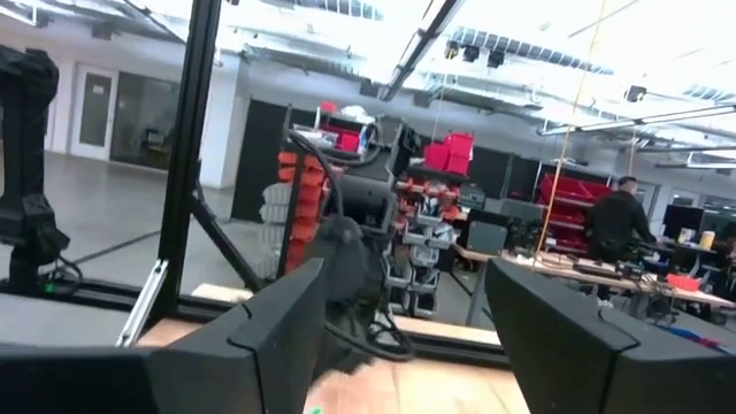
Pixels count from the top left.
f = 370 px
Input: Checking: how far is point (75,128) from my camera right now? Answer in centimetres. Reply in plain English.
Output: Point (75,128) sits 462 centimetres from the camera.
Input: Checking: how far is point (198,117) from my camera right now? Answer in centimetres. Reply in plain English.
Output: Point (198,117) sits 63 centimetres from the camera.
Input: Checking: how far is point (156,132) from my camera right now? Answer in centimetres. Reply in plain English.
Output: Point (156,132) sits 476 centimetres from the camera.
